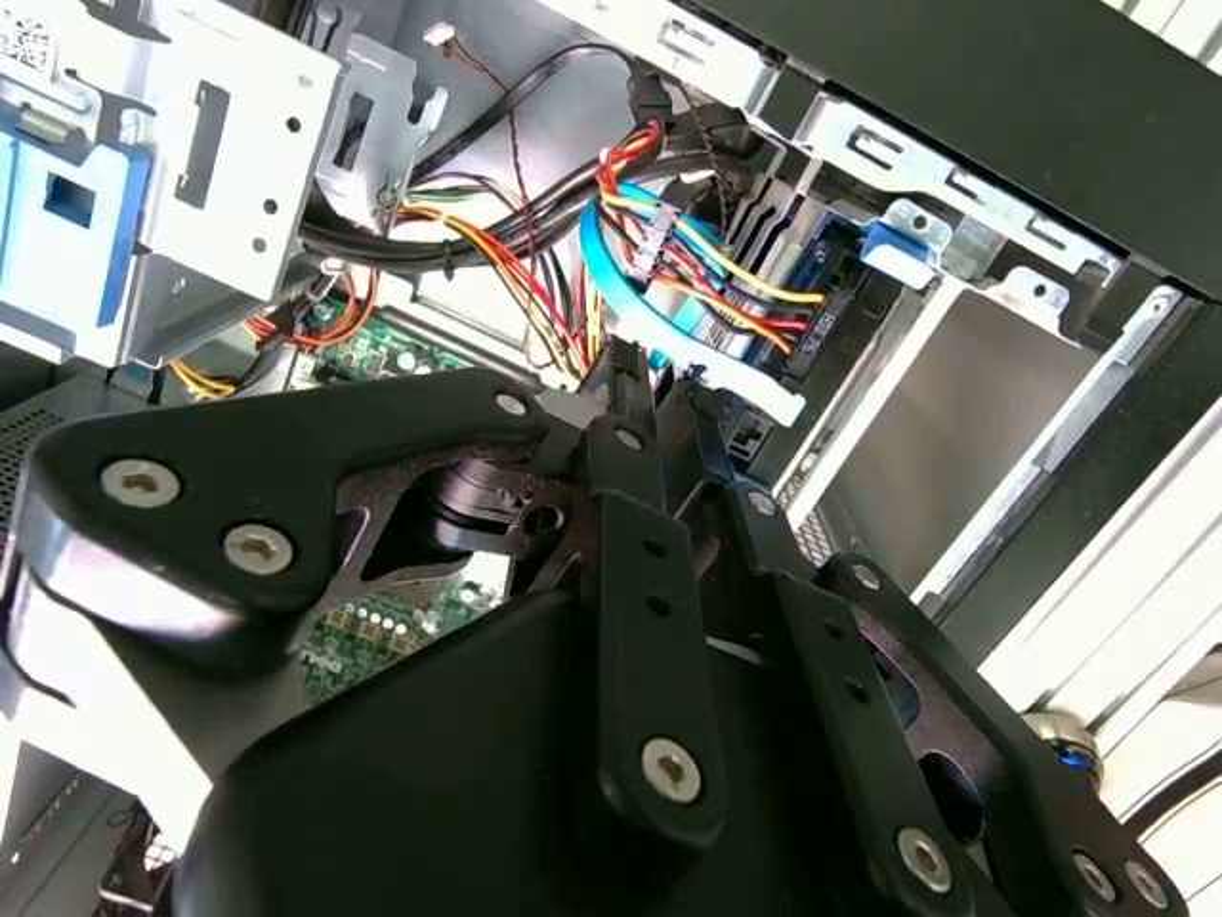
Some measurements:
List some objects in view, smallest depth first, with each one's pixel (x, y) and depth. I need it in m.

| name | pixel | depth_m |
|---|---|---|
| blue plastic latch | [69, 232] | 0.177 |
| blue plastic latch | [888, 251] | 0.181 |
| multicolored wire bundle | [692, 266] | 0.182 |
| multicolored wire bundle | [539, 306] | 0.275 |
| black cable | [558, 211] | 0.278 |
| white cable connector | [442, 33] | 0.298 |
| multicolored wire bundle | [268, 337] | 0.311 |
| black cable | [482, 125] | 0.319 |
| black cable | [266, 362] | 0.344 |
| green circuit board | [350, 642] | 0.419 |

